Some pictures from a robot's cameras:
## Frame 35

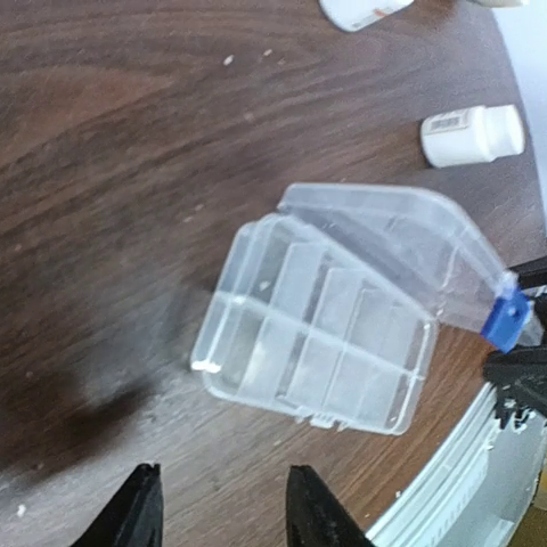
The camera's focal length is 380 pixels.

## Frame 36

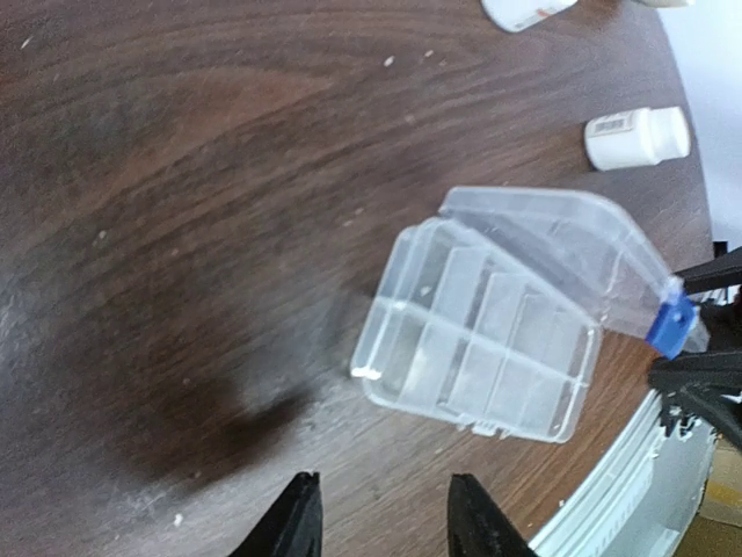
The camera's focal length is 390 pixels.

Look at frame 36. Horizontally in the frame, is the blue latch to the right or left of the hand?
right
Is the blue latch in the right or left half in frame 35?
right
